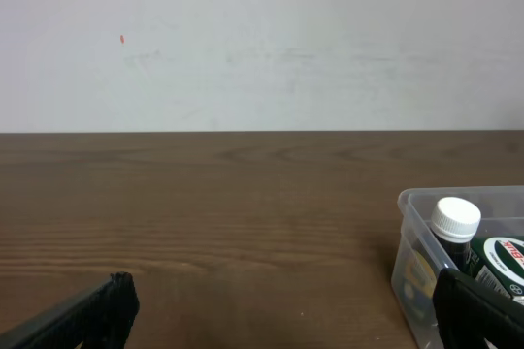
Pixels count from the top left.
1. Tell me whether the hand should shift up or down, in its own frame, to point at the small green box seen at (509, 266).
For pointing at the small green box seen at (509, 266), the required vertical shift in gripper coordinates is down.
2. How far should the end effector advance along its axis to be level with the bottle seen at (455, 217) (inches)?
4.6 inches from the fingertips.
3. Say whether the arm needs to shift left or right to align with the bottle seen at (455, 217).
I'm going with right.
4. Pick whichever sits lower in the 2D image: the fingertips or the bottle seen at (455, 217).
In the 2D image, the fingertips appear lower than the bottle seen at (455, 217).
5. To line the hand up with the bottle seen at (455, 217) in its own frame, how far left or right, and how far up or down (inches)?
The sideways and vertical offset from the gripper's axis to the bottle seen at (455, 217) is 5.0 inches to the right and 2.1 inches down.
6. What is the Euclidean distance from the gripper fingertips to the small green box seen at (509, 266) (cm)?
About 23.9 centimetres from the small green box seen at (509, 266).
